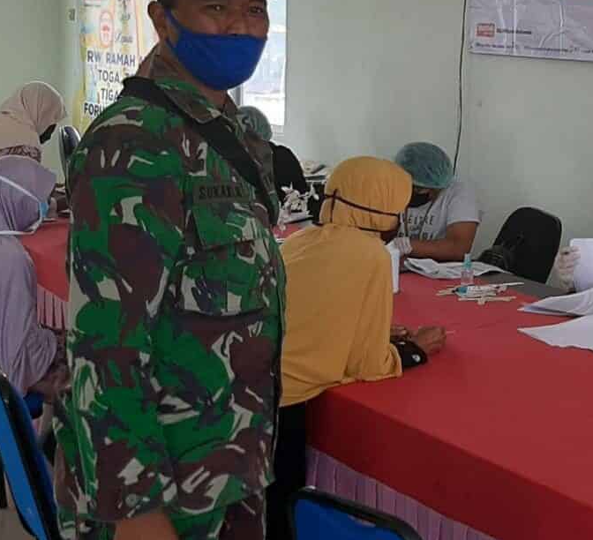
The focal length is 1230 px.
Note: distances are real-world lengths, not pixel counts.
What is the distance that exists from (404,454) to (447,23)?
3.52 m

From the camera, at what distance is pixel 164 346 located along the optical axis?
1.62 meters

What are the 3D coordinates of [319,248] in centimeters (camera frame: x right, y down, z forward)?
(4, -4, 238)

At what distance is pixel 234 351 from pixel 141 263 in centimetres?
20

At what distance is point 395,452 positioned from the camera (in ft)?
7.36

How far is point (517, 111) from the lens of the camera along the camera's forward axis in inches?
200

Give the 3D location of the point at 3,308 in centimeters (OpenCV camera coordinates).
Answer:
(-80, 10, 339)

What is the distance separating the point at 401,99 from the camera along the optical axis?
5.75m

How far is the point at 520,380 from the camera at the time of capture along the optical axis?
252cm

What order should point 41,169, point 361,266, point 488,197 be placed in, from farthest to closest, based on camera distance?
point 488,197 > point 41,169 > point 361,266

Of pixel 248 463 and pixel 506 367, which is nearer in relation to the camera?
pixel 248 463

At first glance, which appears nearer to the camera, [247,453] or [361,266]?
[247,453]

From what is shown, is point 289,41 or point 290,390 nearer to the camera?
point 290,390

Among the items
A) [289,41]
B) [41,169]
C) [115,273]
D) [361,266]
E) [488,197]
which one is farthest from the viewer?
[289,41]

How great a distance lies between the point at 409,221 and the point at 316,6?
2.10 metres

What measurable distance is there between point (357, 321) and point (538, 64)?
112 inches

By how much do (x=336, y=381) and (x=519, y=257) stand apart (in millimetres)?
2180

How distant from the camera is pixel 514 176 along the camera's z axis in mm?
5121

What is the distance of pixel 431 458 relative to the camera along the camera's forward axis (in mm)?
2148

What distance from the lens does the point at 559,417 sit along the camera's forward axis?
89.2 inches

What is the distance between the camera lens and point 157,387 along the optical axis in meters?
1.63

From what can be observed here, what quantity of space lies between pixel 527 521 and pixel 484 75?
139 inches

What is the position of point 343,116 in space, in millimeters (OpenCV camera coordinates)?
(240, -778, 6200)
